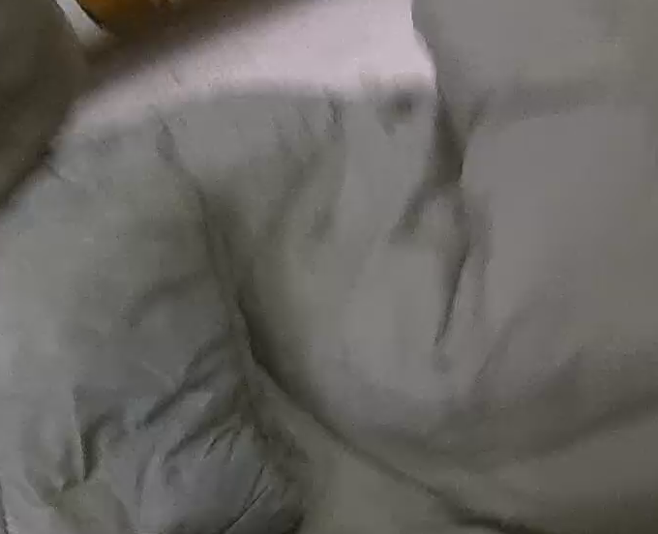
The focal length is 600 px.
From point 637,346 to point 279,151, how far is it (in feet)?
0.463

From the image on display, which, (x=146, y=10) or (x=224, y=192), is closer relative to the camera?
(x=224, y=192)

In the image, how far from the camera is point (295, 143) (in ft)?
0.690

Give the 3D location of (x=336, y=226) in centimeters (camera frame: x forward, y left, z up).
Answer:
(17.2, -0.2, 1.2)

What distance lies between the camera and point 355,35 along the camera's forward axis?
0.308 metres

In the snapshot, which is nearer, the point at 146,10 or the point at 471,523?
the point at 471,523

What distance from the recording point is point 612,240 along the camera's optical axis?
0.368 feet

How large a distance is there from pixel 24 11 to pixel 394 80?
0.545ft

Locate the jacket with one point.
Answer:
(27, 411)

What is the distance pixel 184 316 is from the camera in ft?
0.528

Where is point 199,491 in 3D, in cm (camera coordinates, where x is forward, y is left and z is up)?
(13.3, 3.0, -5.4)

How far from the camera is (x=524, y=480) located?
0.117m

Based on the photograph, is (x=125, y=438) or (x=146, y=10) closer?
(x=125, y=438)

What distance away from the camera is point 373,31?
0.307 m

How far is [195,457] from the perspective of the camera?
0.445 ft

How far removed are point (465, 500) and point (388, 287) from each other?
5.4 centimetres

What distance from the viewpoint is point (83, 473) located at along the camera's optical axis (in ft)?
0.460

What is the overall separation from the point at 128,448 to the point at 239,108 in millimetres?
146
